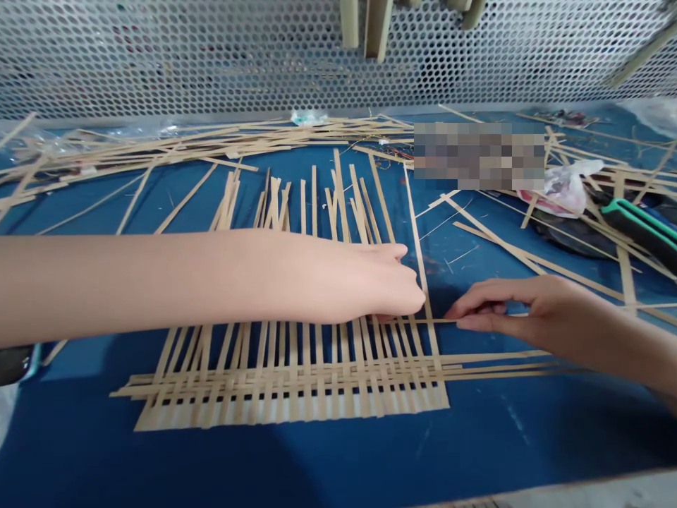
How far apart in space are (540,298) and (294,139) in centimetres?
39.8

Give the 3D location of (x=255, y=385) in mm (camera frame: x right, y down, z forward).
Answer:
(-61, 128, 167)

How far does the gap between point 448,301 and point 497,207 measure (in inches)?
7.02

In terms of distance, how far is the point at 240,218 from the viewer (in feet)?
0.877

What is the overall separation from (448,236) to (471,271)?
5.6cm

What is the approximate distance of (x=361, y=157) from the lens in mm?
333

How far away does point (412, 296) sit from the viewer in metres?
0.127

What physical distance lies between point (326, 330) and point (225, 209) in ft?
0.621

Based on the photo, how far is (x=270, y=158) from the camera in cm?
33.0

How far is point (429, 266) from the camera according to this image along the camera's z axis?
22.1cm

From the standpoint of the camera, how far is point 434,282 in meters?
0.208

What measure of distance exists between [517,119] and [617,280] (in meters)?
0.395

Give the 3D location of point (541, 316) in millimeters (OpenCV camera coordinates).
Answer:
(131, 54, 136)

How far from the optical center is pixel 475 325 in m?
0.170

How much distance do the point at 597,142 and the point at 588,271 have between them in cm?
32.8

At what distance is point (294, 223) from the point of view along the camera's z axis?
10.11 inches

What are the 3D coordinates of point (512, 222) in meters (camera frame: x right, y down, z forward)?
(0.204, -0.048, 0.249)

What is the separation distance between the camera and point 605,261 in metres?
0.217
